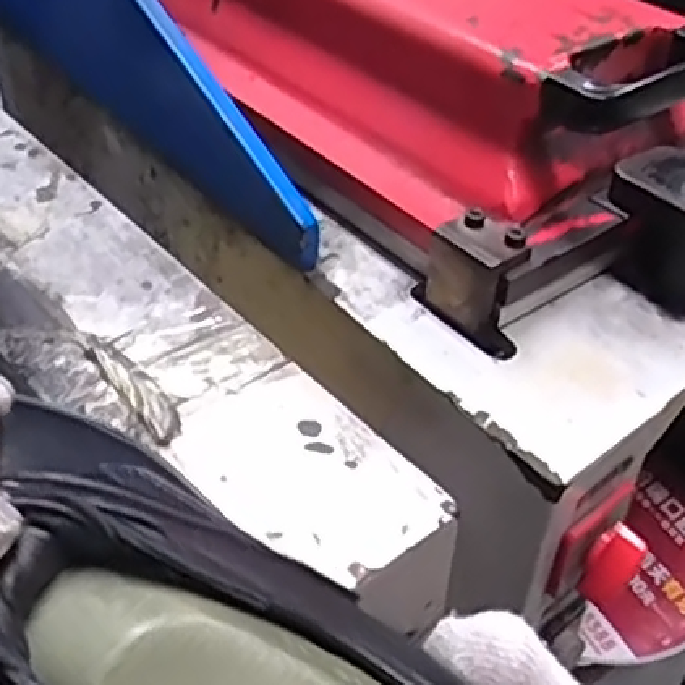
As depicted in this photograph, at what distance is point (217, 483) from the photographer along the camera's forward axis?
1.471ft

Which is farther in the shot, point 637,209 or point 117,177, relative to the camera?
point 117,177

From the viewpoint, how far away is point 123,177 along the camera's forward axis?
29.16 inches

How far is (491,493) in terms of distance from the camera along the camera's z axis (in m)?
0.518

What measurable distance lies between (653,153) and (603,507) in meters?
0.231

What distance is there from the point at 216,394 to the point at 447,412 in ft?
0.417

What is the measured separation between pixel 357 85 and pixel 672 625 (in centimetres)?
49.1

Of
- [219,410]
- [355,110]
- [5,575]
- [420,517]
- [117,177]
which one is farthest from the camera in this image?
[117,177]

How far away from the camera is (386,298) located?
0.559 meters

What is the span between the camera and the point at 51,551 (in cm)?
21.5

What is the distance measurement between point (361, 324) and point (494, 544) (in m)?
0.152

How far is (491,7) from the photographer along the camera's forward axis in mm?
568

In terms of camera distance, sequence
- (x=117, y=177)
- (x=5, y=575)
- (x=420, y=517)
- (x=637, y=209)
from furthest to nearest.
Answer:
(x=117, y=177) → (x=637, y=209) → (x=420, y=517) → (x=5, y=575)

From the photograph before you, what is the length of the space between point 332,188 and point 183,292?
0.427 ft

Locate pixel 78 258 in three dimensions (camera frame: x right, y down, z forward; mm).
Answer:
(-172, -55, 582)

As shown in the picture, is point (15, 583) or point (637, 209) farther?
point (637, 209)

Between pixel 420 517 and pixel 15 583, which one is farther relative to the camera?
pixel 420 517

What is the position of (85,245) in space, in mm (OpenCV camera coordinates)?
(-171, -65, 592)

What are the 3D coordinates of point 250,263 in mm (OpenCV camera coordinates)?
(-65, -56, 627)

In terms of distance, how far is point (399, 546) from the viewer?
1.397 feet

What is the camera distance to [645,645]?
73.6cm

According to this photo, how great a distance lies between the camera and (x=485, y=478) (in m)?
0.510

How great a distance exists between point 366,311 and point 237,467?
0.456 feet
